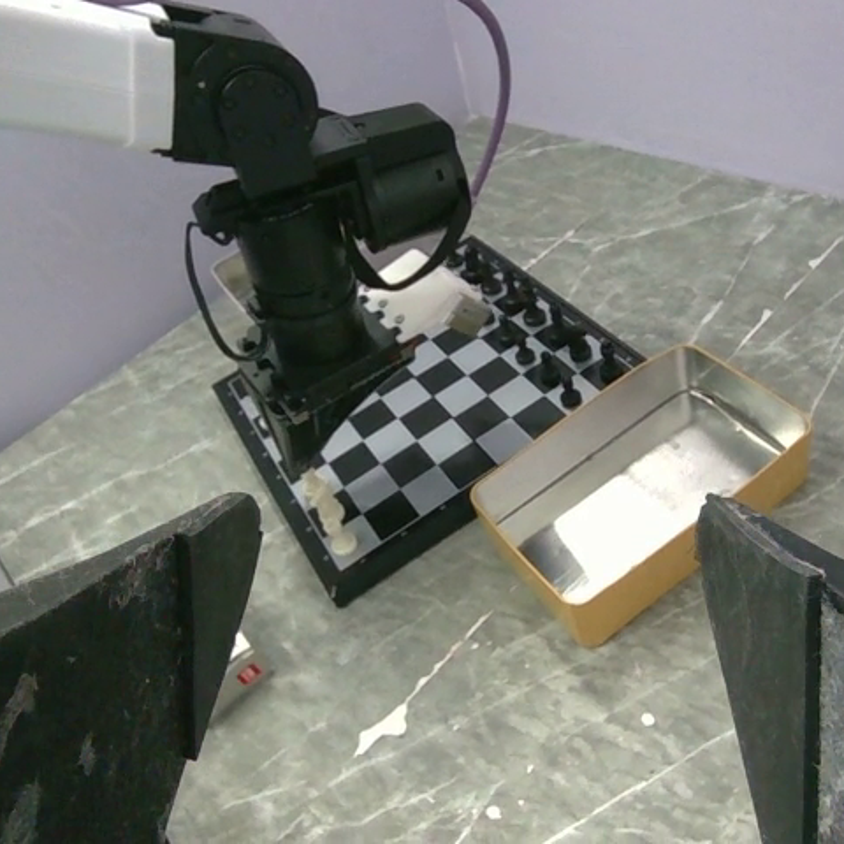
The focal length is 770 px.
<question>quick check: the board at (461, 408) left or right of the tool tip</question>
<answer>left</answer>
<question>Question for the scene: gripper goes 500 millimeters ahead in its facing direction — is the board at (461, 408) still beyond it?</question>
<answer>no</answer>
